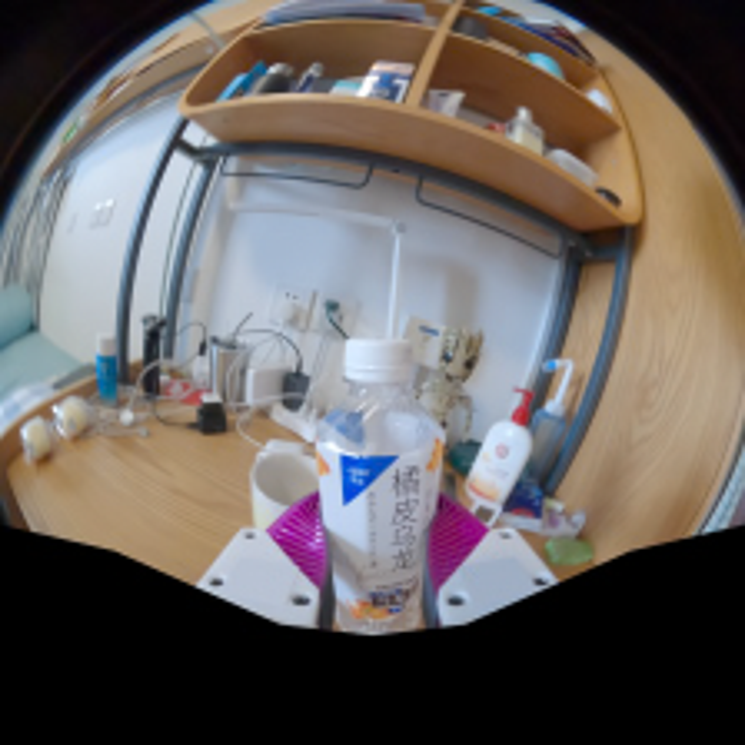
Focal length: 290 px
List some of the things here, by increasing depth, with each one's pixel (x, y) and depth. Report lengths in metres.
green soap bar: [560, 550], 0.286 m
white mug: [277, 480], 0.288 m
white pump bottle: [507, 447], 0.381 m
black power adapter: [211, 420], 0.401 m
robot figurine: [444, 354], 0.443 m
white power strip: [297, 424], 0.486 m
black power adapter: [294, 384], 0.494 m

